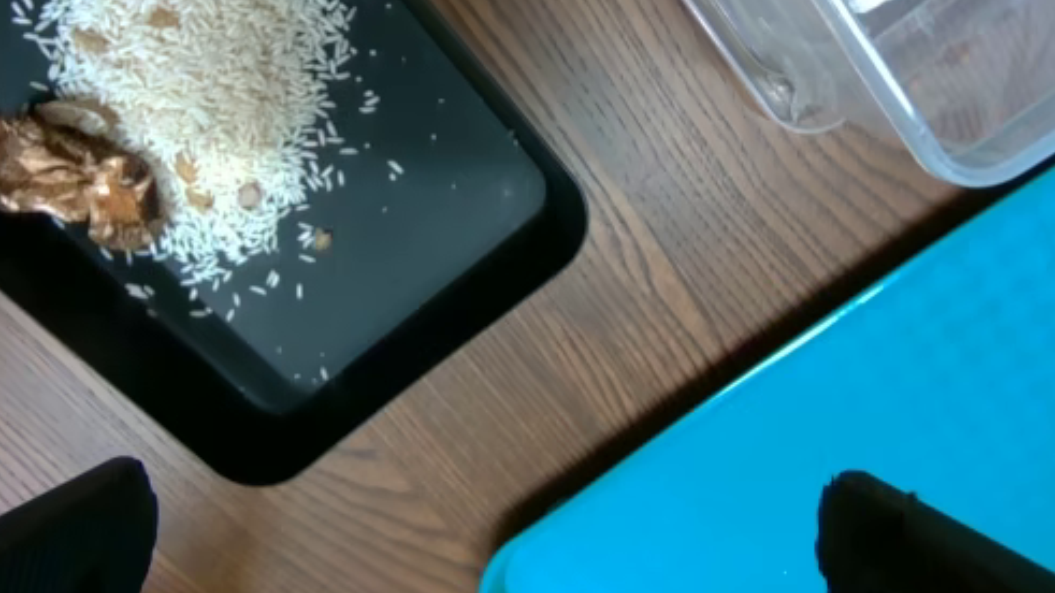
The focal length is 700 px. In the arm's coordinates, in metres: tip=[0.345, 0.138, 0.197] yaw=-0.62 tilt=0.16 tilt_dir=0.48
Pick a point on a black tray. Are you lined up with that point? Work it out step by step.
Black tray: pixel (456, 237)
Where the gripper would land: (455, 181)
Gap right in the picture ≈ 0.000 m
Gap up in the picture ≈ -0.024 m
Picture right, in the arm's axes = (cos(yaw), sin(yaw)) = (cos(-0.62), sin(-0.62)) = (0.814, -0.581)
Picture up, in the arm's axes = (-sin(yaw), cos(yaw)) = (0.581, 0.814)
Move = gap right * picture right + gap up * picture up = 0.000 * (0.814, -0.581) + (-0.024) * (0.581, 0.814) = (-0.014, -0.020) m
New position = tip + move = (0.345, 0.138) + (-0.014, -0.020) = (0.331, 0.118) m
Length of the move = sqrt((-0.014)^2 + (-0.020)^2) = 0.024 m
Lined up (within 0.02 m)? 0.024 >= 0.02, so no
